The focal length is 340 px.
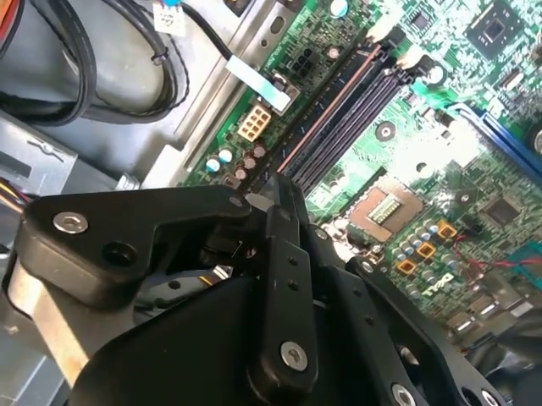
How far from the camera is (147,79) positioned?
198mm

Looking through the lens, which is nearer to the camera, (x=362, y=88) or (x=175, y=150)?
(x=362, y=88)

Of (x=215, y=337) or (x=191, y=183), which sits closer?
(x=215, y=337)

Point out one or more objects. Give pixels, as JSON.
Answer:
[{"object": "ram", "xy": [332, 109]}]

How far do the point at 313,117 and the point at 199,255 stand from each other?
0.316 ft

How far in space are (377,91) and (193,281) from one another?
18.9 cm

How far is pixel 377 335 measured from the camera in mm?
77

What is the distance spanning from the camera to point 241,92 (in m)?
0.193

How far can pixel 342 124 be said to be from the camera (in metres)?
0.190

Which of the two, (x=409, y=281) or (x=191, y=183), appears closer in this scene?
(x=191, y=183)

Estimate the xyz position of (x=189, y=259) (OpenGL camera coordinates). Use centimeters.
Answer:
(-2.5, -1.7, -10.2)

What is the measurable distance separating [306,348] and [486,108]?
190mm

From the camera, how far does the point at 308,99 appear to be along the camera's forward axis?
0.184m

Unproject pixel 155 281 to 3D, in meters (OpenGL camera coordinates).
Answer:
(-0.031, -0.021, -0.091)

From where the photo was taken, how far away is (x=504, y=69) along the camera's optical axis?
181 millimetres

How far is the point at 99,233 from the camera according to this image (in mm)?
71

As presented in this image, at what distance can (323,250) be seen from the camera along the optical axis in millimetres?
112

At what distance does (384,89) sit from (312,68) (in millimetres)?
40
